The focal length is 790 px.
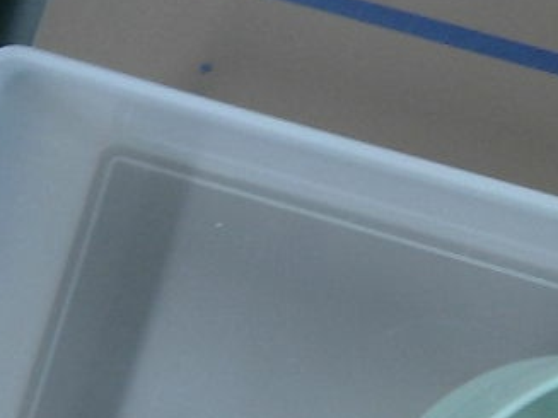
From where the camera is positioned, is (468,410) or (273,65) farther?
(273,65)

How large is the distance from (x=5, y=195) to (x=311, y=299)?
0.131 m

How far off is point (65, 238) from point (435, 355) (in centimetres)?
16.9

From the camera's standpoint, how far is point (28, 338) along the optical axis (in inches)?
13.53

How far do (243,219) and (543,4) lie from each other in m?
0.164

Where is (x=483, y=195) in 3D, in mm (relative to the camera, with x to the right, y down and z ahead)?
(66, -4, 254)

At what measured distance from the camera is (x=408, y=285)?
0.338 meters

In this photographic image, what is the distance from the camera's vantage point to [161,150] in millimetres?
355

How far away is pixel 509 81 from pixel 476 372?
0.419ft

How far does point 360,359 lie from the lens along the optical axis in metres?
0.336

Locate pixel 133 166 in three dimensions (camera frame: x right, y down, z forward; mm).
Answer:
(-64, -19, 356)

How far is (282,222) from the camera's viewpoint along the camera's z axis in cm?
34.7

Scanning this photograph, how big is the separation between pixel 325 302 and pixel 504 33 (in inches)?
5.63

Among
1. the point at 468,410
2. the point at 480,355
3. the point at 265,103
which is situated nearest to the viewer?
the point at 468,410

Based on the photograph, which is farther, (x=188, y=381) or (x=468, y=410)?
(x=188, y=381)

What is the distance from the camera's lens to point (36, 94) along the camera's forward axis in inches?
11.21

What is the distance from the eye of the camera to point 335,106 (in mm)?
353

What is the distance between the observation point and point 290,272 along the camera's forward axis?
344 mm

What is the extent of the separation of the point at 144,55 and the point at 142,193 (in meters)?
0.063

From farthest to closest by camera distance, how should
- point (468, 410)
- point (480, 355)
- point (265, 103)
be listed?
point (265, 103) → point (480, 355) → point (468, 410)

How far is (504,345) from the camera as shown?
33.1 centimetres

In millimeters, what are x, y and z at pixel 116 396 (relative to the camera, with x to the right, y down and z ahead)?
(-70, 81, 344)
